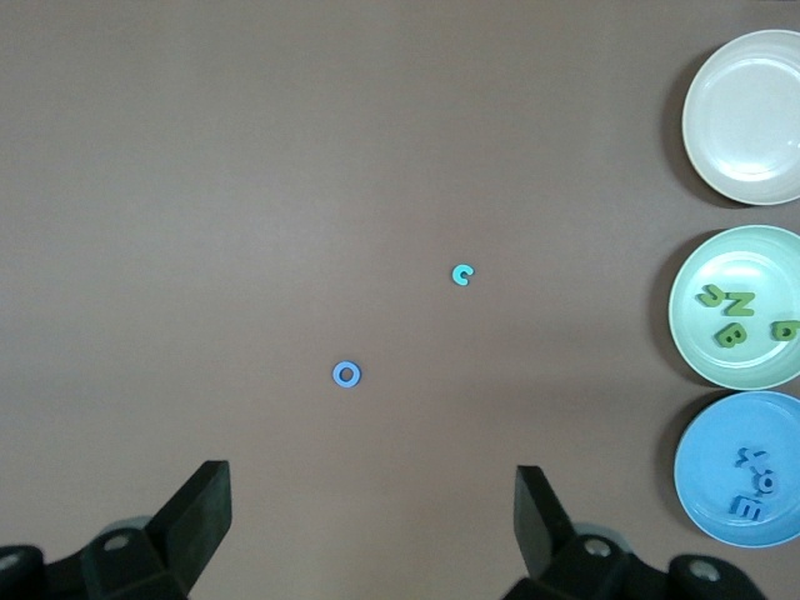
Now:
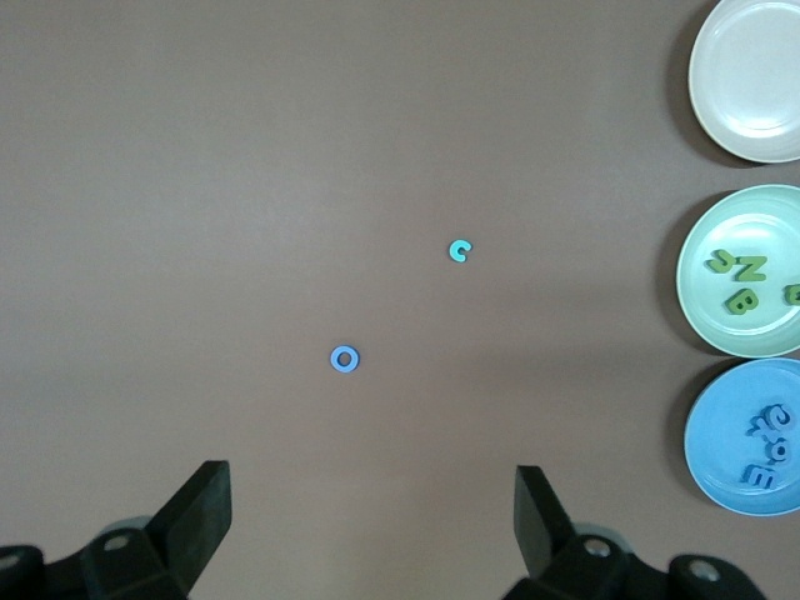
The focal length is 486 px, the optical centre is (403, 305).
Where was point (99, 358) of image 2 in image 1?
[108, 362]
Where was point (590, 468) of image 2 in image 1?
[582, 492]
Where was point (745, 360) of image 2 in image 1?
[734, 392]
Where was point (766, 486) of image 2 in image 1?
[754, 518]
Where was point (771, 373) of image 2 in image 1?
[758, 405]
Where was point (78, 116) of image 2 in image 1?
[106, 132]
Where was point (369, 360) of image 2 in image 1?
[370, 377]
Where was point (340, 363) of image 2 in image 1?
[342, 378]
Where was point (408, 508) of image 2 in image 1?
[401, 525]
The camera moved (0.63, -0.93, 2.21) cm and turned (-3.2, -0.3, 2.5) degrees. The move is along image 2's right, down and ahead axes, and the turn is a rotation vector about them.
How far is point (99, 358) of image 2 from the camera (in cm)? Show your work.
Match in image 1: (108, 362)
Lens distortion: small
With the camera's turn undone = (108, 362) rotated by (3.2, 0.3, -2.5) degrees = (115, 347)
Parallax in x = 115 − 99 = 16 px
Pixels from centre = 115 − 403 = -288 px
Depth = (focal length × move right − pixels from centre × move ahead) ÷ parallax = (486 × 0.63 − (-288) × 2.21) ÷ 16 = (306.18 − (-636.48)) ÷ 16 = 942.66 ÷ 16 = 58.9 cm
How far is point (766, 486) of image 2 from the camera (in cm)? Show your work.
Match in image 1: (754, 518)
Lens distortion: small
With the camera's turn undone = (754, 518) rotated by (3.2, 0.3, -2.5) degrees = (758, 472)
Parallax in y = 472 − 486 = -14 px
Pixels from centre = 472 − 305 = 167 px
Depth = (focal length × move down − pixels from centre × move ahead) ÷ parallax = (486 × (-0.93) − 167 × 2.21) ÷ (-14) = (-451.98 − 369.07) ÷ (-14) = -821.05 ÷ (-14) = 58.6 cm
